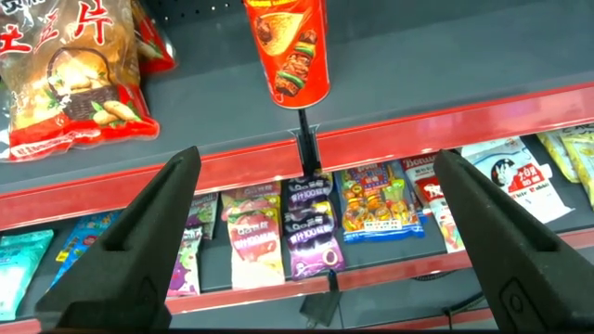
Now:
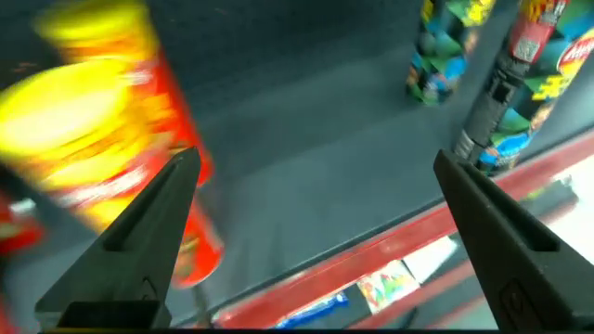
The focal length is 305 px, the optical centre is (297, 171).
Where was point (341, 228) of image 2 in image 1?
[449, 89]
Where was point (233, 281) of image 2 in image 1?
[332, 112]
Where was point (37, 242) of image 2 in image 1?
[171, 69]
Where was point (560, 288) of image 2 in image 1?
on the gripper
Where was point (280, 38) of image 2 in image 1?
out of view
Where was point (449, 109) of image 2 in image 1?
out of view
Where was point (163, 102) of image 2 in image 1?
out of view
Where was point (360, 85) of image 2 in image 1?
out of view
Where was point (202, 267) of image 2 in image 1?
[308, 91]
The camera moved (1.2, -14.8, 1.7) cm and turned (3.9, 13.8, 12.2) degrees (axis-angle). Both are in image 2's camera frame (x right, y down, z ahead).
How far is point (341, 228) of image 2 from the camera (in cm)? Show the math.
Same point in image 1: (449, 89)
Lens distortion: small
Corrected for the turn = (449, 89) rotated by (-3.9, -13.8, -12.2) degrees = (348, 96)
Disparity in y = 96 - 228 = -132 px
Pixels from centre = 96 - 171 = -75 px
Depth = (focal length × move down - pixels from centre × move ahead) / disparity = (305 × (-14.8) - (-75) × 1.7) / (-132) = (-4514 - (-127.5)) / (-132) = -4386.5 / (-132) = 33.2 cm
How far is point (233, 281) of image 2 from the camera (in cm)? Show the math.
Same point in image 1: (332, 112)
Lens distortion: small
Corrected for the turn = (332, 112) rotated by (-3.9, -13.8, -12.2) degrees = (248, 135)
Disparity in y = 135 - 281 = -146 px
Pixels from centre = 135 - 171 = -36 px
Depth = (focal length × move down - pixels from centre × move ahead) / disparity = (305 × (-14.8) - (-36) × 1.7) / (-146) = (-4514 - (-61.2)) / (-146) = -4452.8 / (-146) = 30.5 cm
